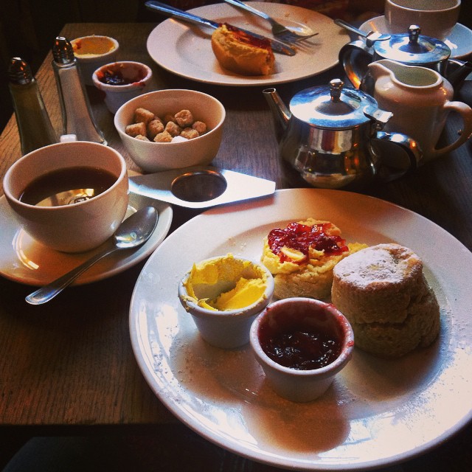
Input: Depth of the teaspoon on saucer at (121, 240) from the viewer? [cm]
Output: ~59.5 centimeters
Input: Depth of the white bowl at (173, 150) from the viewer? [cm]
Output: ~65.9 centimeters
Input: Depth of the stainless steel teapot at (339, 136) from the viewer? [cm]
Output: ~62.8 centimeters
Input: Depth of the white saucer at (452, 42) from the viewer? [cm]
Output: ~85.8 centimeters
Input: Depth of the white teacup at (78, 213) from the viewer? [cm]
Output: ~55.7 centimeters
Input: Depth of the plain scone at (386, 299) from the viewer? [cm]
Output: ~52.9 centimeters
